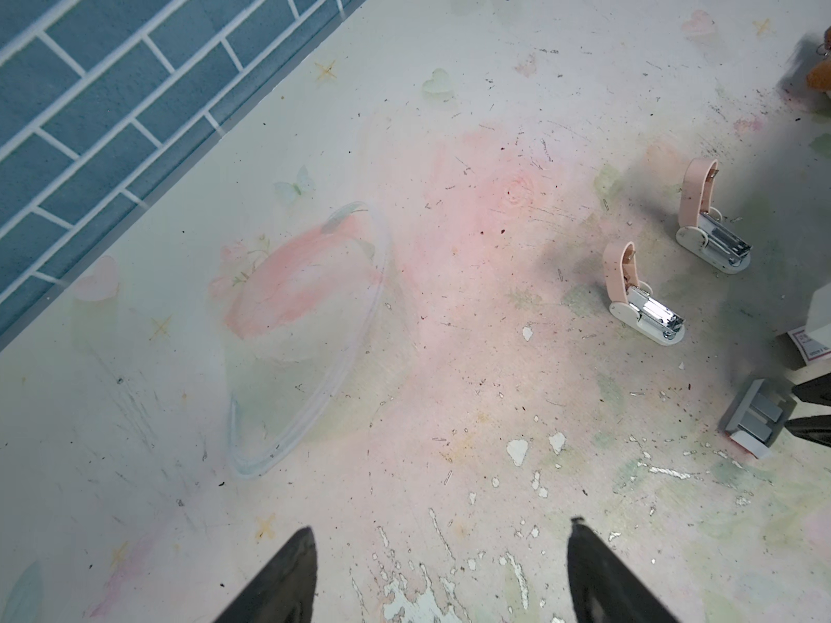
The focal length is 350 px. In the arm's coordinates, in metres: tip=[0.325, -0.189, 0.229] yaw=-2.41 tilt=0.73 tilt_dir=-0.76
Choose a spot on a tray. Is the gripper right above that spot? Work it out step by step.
Tray: pixel (736, 416)
Going straight down, the gripper lands at: (453, 473)
Offset right in the image: about 0.242 m
Offset up in the image: about 0.043 m
Image right, in the arm's axes = (cos(yaw), sin(yaw)) = (cos(-2.41), sin(-2.41)) = (-0.744, -0.668)
Image up, in the arm's axes = (-sin(yaw), cos(yaw)) = (0.668, -0.744)
Move = offset right * image right + offset up * image up = 0.242 * (-0.744, -0.668) + 0.043 * (0.668, -0.744) = (-0.151, -0.194) m
Target = tip + move = (0.325, -0.189) + (-0.151, -0.194) = (0.174, -0.383) m
Distance to move = sqrt((-0.151)^2 + (-0.194)^2) = 0.246 m
Lined up (within 0.02 m)? 0.246 >= 0.02, so no
